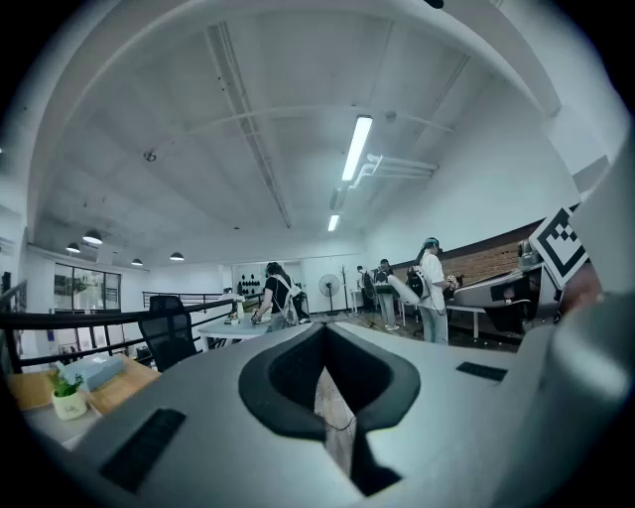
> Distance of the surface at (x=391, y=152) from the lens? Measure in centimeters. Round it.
230
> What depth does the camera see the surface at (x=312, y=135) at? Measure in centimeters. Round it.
209
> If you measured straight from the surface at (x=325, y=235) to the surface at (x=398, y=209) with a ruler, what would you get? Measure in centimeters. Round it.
288
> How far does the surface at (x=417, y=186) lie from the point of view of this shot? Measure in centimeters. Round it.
272
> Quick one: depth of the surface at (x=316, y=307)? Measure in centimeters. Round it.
527
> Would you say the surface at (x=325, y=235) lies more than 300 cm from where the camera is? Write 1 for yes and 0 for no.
1
